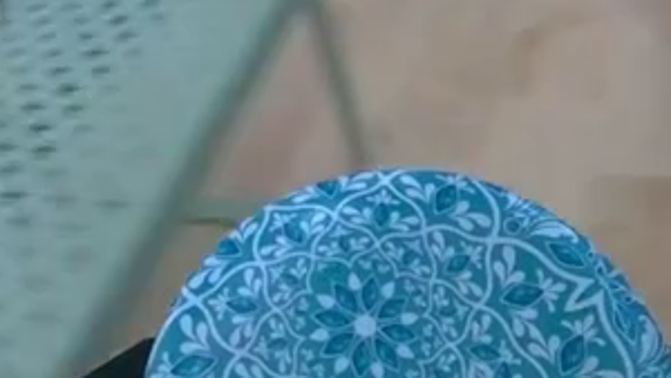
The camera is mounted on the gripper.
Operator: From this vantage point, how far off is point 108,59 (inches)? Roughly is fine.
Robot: 9
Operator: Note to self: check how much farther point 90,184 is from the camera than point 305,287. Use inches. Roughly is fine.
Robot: 4
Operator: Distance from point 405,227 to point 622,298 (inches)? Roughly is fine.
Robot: 1
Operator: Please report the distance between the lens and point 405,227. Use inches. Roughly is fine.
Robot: 3
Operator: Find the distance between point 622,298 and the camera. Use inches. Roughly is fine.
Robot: 3
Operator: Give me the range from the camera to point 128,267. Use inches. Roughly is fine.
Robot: 6
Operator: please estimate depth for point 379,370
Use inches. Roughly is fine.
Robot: 3
